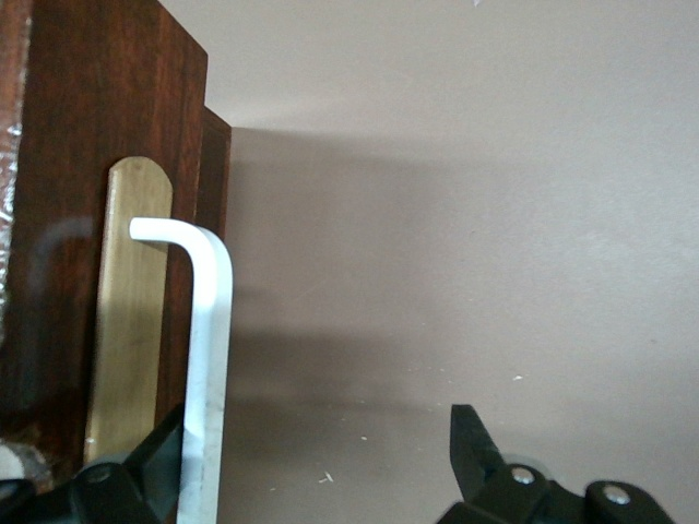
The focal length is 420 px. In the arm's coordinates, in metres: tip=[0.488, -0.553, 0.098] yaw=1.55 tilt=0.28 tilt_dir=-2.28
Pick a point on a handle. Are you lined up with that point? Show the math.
Handle: pixel (212, 297)
Where the gripper would land: (373, 378)
Error right in the picture ≈ -0.025 m
Error up in the picture ≈ 0.050 m
Picture right, in the arm's axes = (cos(yaw), sin(yaw)) = (cos(1.55), sin(1.55)) = (0.021, 1.000)
Picture up, in the arm's axes = (-sin(yaw), cos(yaw)) = (-1.000, 0.021)
Move = error right × picture right + error up × picture up = -0.025 × (0.021, 1.000) + 0.050 × (-1.000, 0.021) = (-0.051, -0.024) m
Goal = tip + move = (0.488, -0.553) + (-0.051, -0.024) = (0.437, -0.577) m
Distance to move = √((-0.051)² + (-0.024)²) = 0.056 m
Lined up (within 0.02 m)? 0.056 ≥ 0.02, so no
